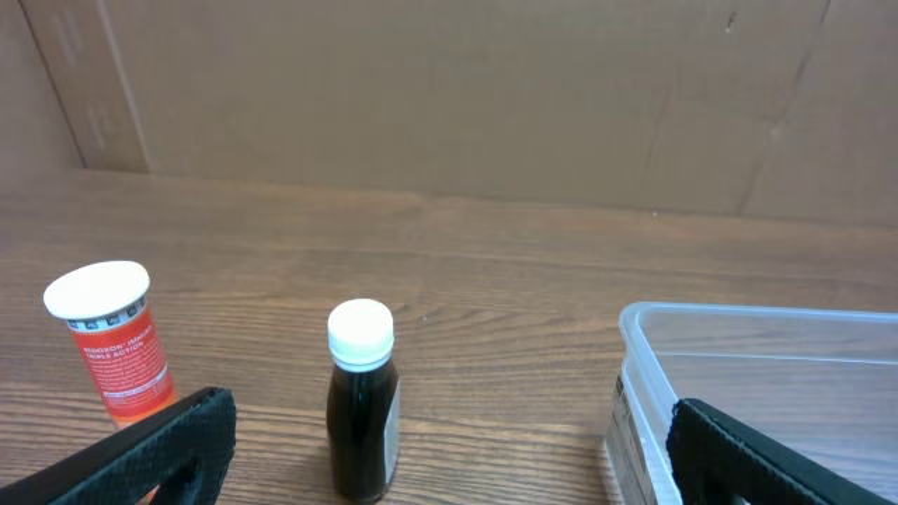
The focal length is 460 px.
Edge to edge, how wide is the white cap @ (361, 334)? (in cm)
2.8cm
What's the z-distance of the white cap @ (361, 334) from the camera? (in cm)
19.8cm
